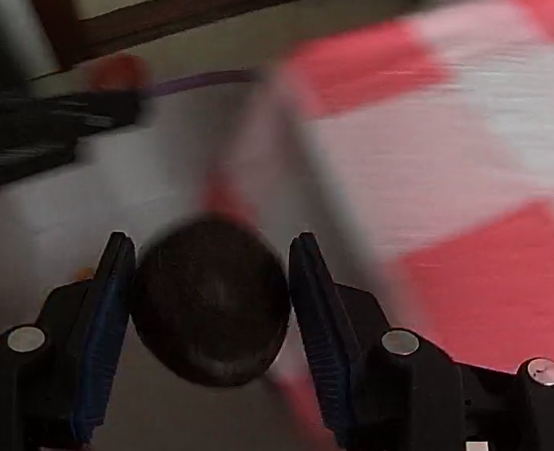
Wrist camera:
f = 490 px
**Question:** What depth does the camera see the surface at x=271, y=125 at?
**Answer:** Approx. 18.4 centimeters.

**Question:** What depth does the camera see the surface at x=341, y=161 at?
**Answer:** Approx. 15.7 centimeters.

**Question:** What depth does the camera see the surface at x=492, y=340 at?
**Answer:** Approx. 11.9 centimeters.

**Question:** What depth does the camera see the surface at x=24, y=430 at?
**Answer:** Approx. 6.1 centimeters.

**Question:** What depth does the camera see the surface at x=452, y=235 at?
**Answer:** Approx. 13.8 centimeters.

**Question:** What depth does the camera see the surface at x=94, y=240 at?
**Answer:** Approx. 41.6 centimeters.

